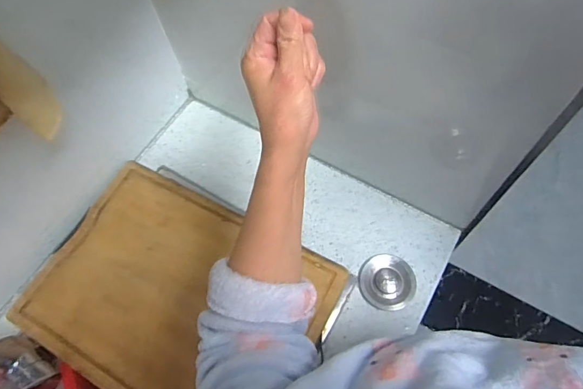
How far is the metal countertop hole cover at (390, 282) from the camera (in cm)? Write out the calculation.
Edge pixels: (357, 282), (416, 282)
Physical span ≈ 9.3 cm
Apparent span = 416 - 357 = 59 px
Focal length ≈ 420 px
Depth = focal length * physical span / apparent span = 420 * 9.3 / 59 = 66.2 cm
